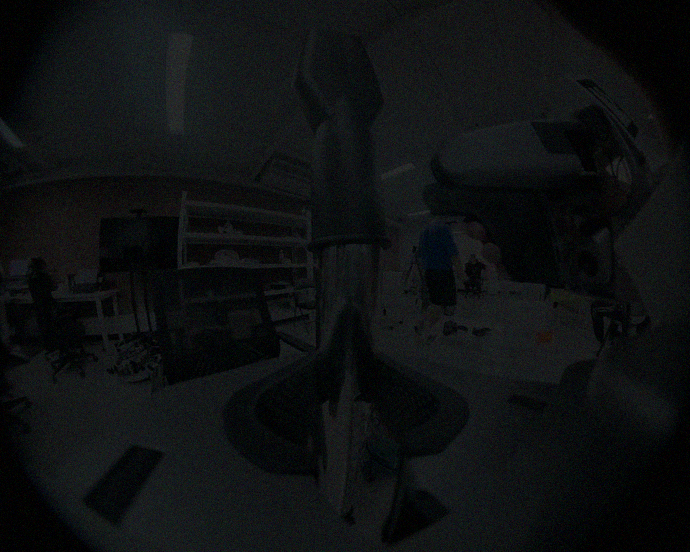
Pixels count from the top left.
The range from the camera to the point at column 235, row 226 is 2.64 meters.
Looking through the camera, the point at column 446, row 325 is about 1.29 meters away.
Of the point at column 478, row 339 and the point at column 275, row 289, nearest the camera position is the point at column 478, row 339.
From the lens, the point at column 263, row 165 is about 2.46 meters away.
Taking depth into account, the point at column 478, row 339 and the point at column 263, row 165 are 3.81 meters apart.
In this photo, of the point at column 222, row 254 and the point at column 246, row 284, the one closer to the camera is the point at column 246, row 284.
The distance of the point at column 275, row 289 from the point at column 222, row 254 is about 1.02 meters.
